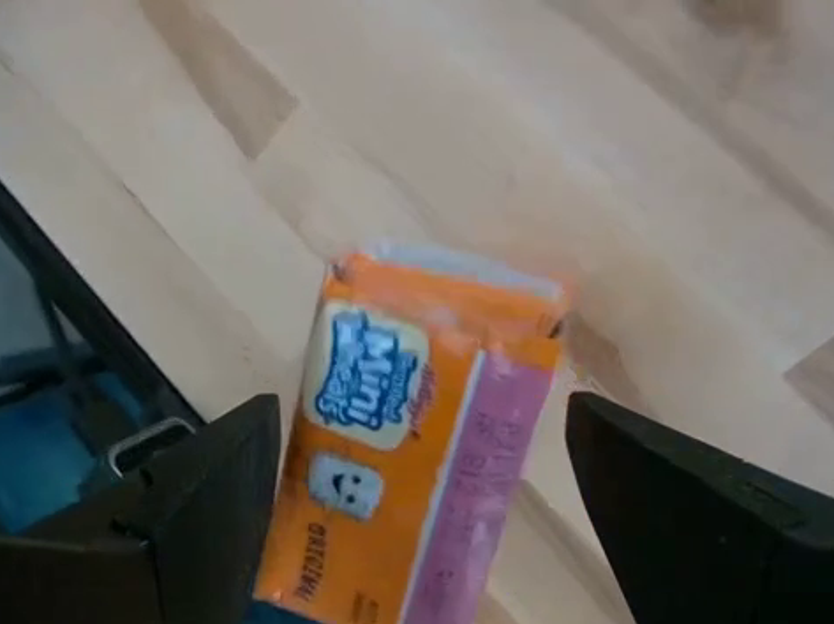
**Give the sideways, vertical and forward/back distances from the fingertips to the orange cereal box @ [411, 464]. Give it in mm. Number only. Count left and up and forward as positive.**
(4, -1, -14)

